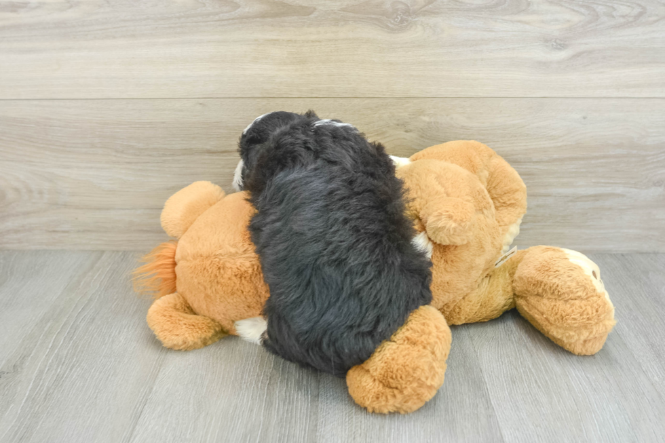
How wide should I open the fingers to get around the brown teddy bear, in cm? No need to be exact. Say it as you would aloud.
Twenty-five centimetres.

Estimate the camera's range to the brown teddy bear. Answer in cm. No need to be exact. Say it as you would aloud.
Fifty-four centimetres.

